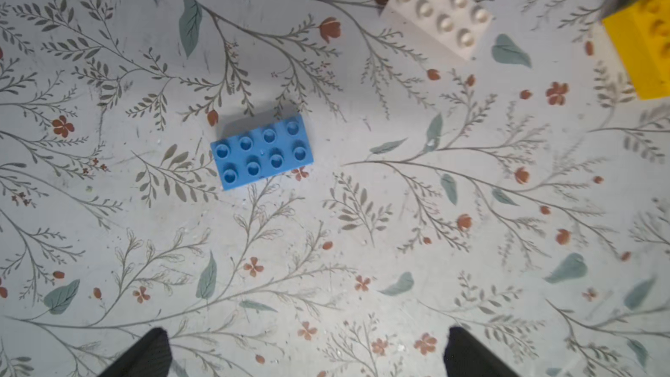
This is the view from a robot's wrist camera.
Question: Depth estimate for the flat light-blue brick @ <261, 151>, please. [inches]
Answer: around 7.6 in

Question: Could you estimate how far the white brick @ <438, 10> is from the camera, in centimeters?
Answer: around 18.7 cm

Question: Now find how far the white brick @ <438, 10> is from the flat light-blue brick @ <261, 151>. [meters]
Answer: around 0.144 m

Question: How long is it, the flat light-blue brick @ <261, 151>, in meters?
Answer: around 0.064 m

